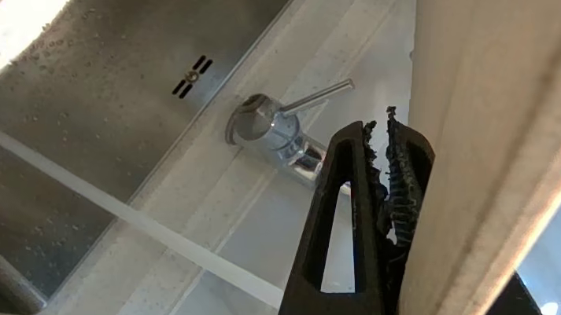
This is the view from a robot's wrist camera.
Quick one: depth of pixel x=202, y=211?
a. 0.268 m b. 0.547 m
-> b
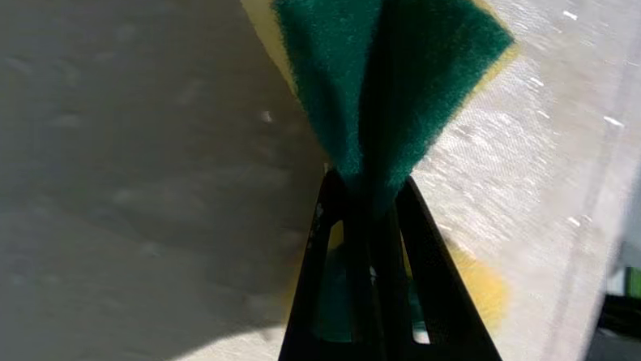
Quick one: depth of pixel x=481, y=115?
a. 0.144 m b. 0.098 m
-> a
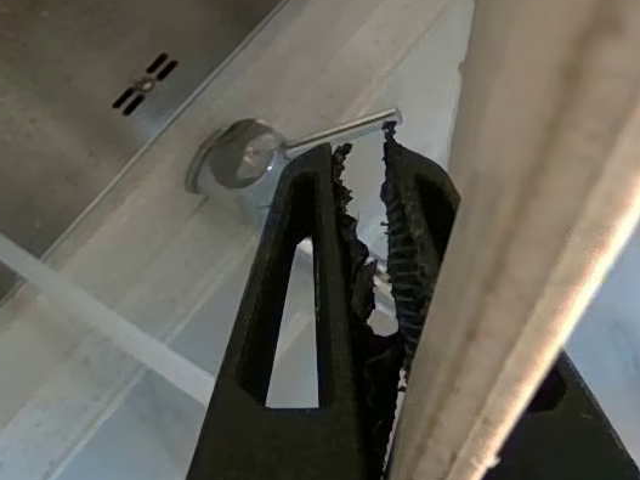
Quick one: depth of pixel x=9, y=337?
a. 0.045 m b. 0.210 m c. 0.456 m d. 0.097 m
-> c
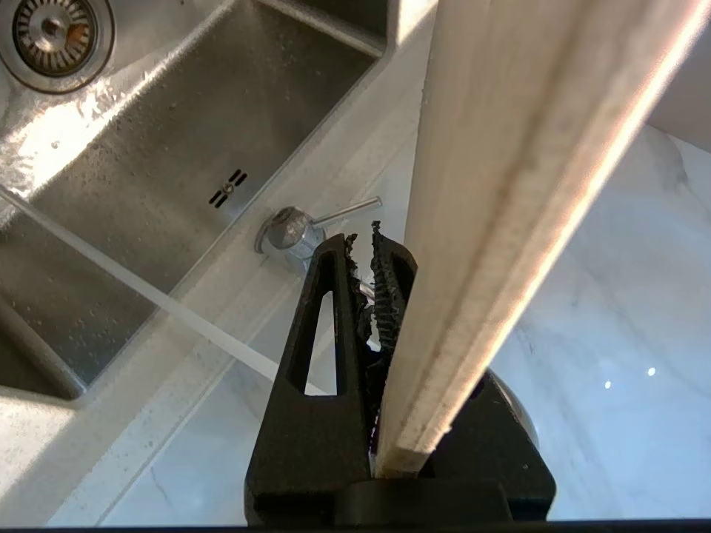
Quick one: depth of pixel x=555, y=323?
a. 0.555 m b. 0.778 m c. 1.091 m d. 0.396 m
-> a
